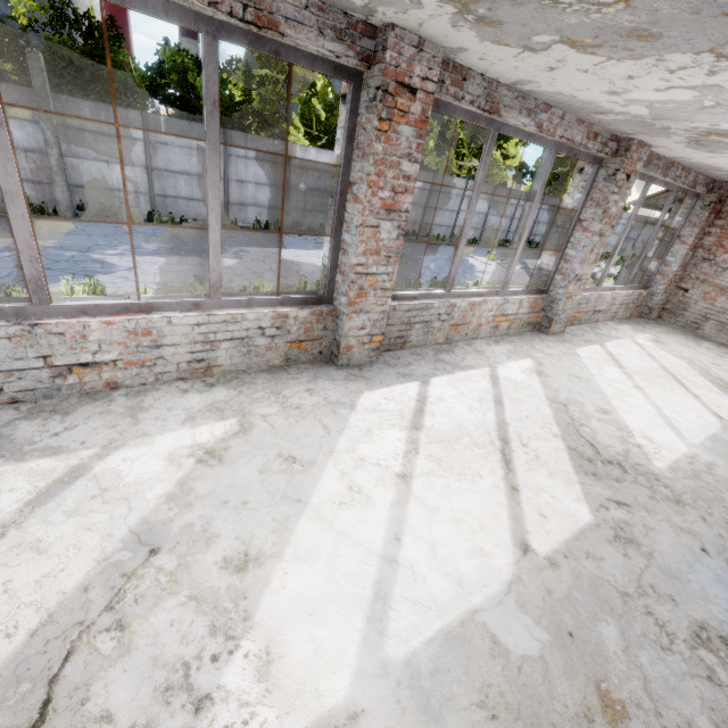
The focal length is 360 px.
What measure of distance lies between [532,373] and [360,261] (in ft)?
10.1

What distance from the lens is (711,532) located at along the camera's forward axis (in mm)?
3049

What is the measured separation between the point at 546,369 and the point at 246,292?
699cm

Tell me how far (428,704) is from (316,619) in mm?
656

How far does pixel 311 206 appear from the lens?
18.4 metres

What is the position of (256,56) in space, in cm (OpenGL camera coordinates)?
(-472, 1351, -1598)

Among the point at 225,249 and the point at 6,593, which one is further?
the point at 225,249

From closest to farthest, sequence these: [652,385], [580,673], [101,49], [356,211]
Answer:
[580,673] → [356,211] → [652,385] → [101,49]

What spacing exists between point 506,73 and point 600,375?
425cm

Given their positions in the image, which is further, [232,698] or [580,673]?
[580,673]

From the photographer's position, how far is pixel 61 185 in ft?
40.6

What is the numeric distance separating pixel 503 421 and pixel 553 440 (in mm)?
524

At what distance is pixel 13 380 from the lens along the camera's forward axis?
114 inches

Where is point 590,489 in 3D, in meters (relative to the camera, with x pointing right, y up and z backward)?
(2.04, -1.13, -3.27)

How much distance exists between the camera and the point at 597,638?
2135 millimetres

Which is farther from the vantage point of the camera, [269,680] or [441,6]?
[441,6]

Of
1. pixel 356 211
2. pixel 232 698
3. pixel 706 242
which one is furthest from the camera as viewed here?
pixel 706 242

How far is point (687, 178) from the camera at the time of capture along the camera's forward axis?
717cm

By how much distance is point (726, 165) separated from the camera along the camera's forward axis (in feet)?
20.0

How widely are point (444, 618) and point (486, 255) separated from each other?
69.0 ft

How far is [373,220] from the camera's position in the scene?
3686 mm

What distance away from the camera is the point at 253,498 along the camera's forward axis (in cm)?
258

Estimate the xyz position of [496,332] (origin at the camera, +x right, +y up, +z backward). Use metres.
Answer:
(2.27, 0.54, -6.24)
